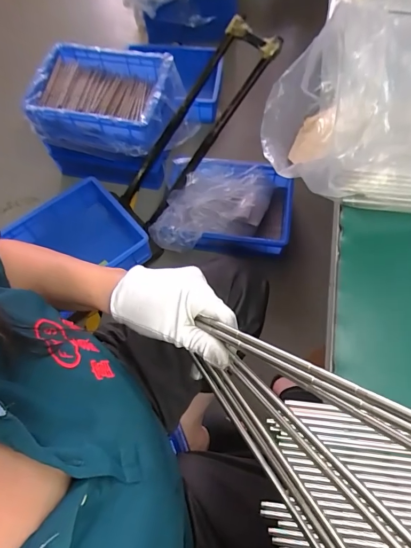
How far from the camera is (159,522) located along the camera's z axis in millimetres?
256

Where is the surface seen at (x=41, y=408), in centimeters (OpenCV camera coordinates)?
(-10.5, 8.6, 23.9)

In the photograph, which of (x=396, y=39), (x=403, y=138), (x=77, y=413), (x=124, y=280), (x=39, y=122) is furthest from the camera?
(x=39, y=122)

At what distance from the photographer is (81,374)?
0.898ft

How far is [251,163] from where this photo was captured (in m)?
1.220

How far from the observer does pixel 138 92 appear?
1.137 m

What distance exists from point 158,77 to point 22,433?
113.8 centimetres

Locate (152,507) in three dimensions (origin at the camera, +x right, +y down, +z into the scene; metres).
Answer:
(-0.036, 0.161, 0.259)

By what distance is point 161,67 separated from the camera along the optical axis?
3.548 ft

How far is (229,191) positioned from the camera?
1.149 meters

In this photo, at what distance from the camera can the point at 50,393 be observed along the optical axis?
0.248 m

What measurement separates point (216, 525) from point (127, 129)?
37.84 inches

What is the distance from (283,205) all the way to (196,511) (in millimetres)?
1002

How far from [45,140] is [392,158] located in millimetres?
987

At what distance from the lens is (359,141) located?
37.1 centimetres

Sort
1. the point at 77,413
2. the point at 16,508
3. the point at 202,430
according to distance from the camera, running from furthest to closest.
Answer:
the point at 202,430
the point at 77,413
the point at 16,508

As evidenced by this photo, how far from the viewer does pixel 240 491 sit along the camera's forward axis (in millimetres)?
492

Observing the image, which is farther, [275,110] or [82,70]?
[82,70]

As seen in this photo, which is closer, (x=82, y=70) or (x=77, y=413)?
(x=77, y=413)

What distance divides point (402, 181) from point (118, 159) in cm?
87.0

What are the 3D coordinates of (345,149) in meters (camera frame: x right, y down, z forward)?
(0.136, -0.121, 0.364)

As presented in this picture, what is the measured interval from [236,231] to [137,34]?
3.068ft

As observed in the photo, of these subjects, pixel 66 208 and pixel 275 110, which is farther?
pixel 66 208
